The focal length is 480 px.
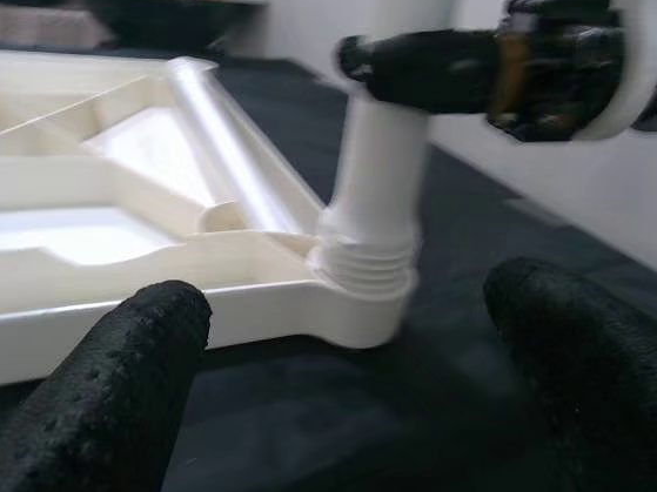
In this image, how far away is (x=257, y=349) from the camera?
0.262 metres

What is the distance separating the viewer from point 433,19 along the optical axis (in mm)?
204

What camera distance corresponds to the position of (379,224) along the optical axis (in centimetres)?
24.4

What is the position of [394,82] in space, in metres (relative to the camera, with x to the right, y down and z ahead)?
(0.028, -0.069, 0.205)

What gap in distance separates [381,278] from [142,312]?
0.608 ft

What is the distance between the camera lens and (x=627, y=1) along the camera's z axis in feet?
0.633

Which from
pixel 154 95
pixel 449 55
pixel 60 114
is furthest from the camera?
pixel 154 95

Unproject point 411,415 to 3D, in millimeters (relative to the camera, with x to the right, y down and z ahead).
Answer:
(42, 86, 246)

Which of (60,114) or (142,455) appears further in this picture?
(60,114)

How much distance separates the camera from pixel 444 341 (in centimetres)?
29.5

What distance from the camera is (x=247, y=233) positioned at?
0.256 m

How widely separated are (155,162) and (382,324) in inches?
10.42

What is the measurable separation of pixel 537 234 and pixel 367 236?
286 mm

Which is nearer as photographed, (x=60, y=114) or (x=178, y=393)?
(x=178, y=393)

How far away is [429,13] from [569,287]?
0.524 feet

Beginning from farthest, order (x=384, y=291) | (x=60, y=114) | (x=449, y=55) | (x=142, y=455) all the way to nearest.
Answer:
(x=60, y=114) > (x=384, y=291) > (x=449, y=55) > (x=142, y=455)

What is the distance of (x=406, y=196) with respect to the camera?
0.786 ft

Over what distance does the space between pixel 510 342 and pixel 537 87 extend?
14.9 centimetres

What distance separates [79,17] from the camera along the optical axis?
101.7cm

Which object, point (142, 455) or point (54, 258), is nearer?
point (142, 455)

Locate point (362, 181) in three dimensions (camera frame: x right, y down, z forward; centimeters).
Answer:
(1.6, -3.2, 23.6)

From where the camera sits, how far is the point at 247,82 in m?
0.792

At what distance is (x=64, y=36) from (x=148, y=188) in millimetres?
923
